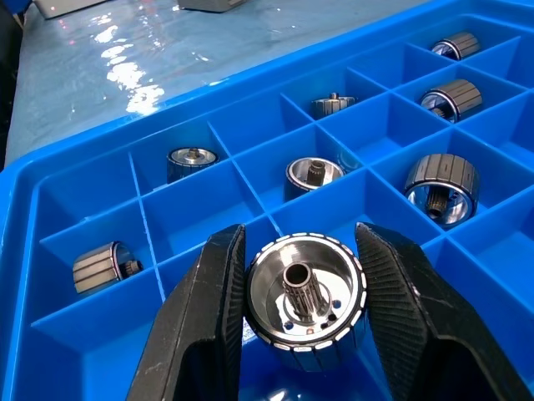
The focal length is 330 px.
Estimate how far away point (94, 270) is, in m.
0.151
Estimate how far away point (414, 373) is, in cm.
6.3
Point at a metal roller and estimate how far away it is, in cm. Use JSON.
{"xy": [306, 284], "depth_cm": 8.0}
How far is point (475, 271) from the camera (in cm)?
11.9
